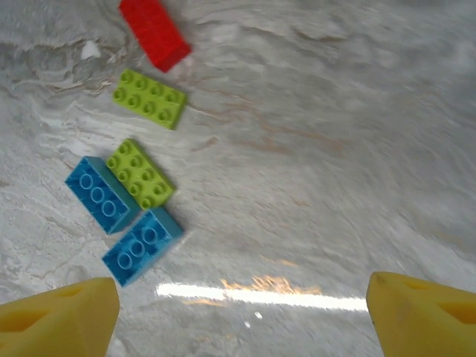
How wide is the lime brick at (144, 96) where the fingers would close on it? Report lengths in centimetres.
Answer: approx. 3.1 cm
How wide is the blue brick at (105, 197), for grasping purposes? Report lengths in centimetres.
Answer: approx. 3.6 cm
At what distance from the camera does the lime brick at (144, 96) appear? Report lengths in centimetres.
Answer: approx. 24.5 cm
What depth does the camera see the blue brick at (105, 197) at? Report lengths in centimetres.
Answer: approx. 24.1 cm
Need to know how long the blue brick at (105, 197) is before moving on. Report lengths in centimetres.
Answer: approx. 6.8 cm
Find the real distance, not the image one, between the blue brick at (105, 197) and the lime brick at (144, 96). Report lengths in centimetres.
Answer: approx. 9.1 cm
